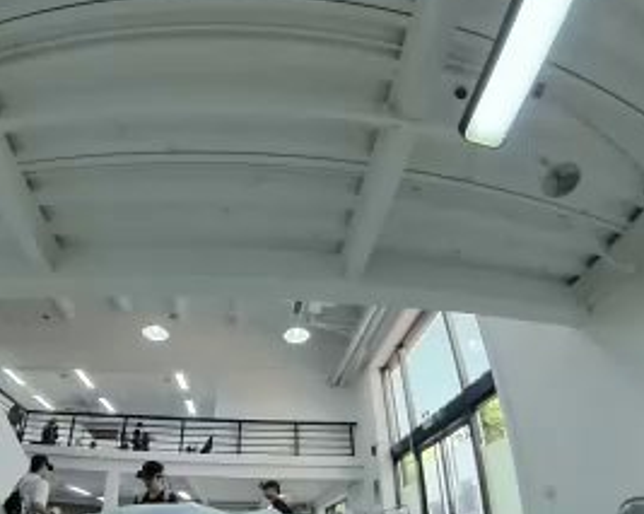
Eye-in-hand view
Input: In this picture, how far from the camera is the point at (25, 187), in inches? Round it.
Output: About 70 inches from the camera.
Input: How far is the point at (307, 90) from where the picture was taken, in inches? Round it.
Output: Depth: 68 inches.
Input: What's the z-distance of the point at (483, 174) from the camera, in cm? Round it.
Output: Looks like 213 centimetres.
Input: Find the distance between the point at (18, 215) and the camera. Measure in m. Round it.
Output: 1.72 metres or so.
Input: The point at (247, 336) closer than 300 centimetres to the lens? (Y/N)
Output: N
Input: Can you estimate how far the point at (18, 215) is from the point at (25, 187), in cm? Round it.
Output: About 18 centimetres, straight-line.
